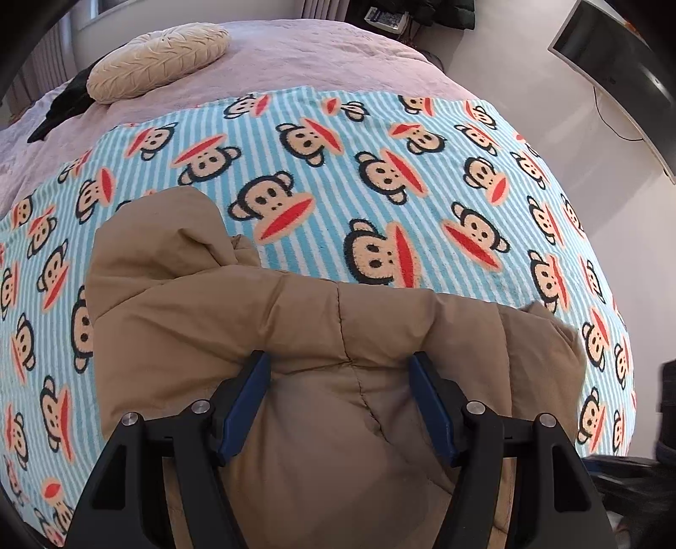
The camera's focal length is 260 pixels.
Operator: Could you figure out which of the spot at pixel (477, 323) and the spot at pixel (551, 214) is farther away?
Robot: spot at pixel (551, 214)
Operator: Which of the spot at pixel (394, 428) or the spot at pixel (233, 213) is the shorter distance from the camera?
Robot: spot at pixel (394, 428)
Operator: Who is nearer to the camera, the spot at pixel (251, 326) or the spot at pixel (202, 432)?
Robot: spot at pixel (202, 432)
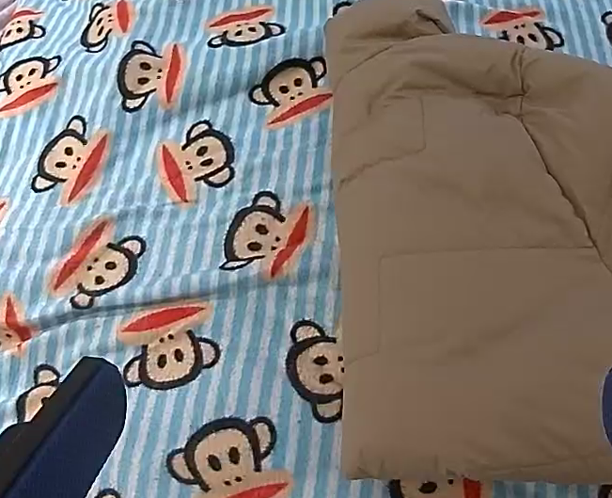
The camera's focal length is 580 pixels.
Operator: Could you figure out which of the spot at pixel (421, 330) and the spot at pixel (57, 285) is farther away?
Robot: spot at pixel (57, 285)
Operator: Which of the spot at pixel (170, 192) or the spot at pixel (429, 414) is the shorter distance from the camera?
Robot: spot at pixel (429, 414)
Operator: Who is nearer to the camera, the spot at pixel (368, 470) or the spot at pixel (195, 393)?
Robot: spot at pixel (368, 470)
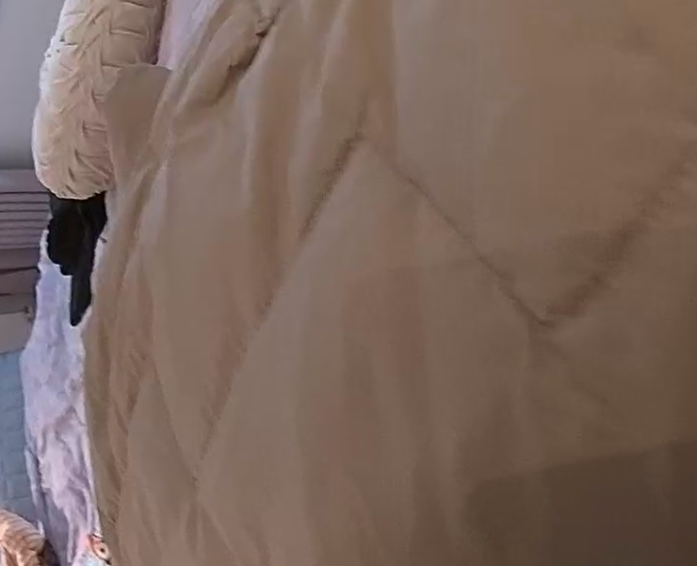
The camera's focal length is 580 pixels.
Operator: Could you figure out which of the spot at pixel (602, 360) and the spot at pixel (264, 92) is farther away?
Robot: spot at pixel (264, 92)
Operator: Who is nearer to the camera, the spot at pixel (123, 166) or the spot at pixel (536, 373)?
Robot: spot at pixel (536, 373)
